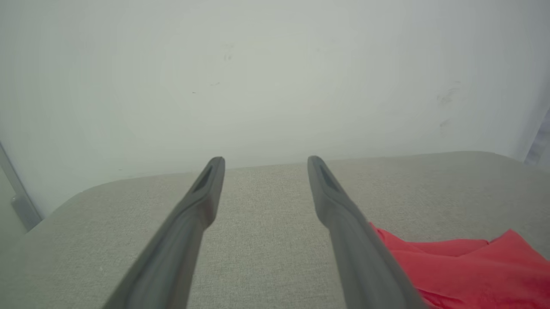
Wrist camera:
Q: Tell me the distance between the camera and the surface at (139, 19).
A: About 52.3 cm.
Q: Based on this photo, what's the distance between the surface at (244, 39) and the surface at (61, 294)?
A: I get 60.5 cm.
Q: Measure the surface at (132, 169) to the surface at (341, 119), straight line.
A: My estimate is 70.5 cm.
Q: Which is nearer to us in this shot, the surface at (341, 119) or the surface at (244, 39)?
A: Going with the surface at (244, 39).
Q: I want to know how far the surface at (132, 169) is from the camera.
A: Somewhere near 67.7 cm.
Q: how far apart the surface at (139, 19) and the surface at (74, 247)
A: That's roughly 53.2 cm.
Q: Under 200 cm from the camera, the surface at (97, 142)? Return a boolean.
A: true
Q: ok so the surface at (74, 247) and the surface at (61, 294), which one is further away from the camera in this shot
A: The surface at (74, 247) is the farther one.
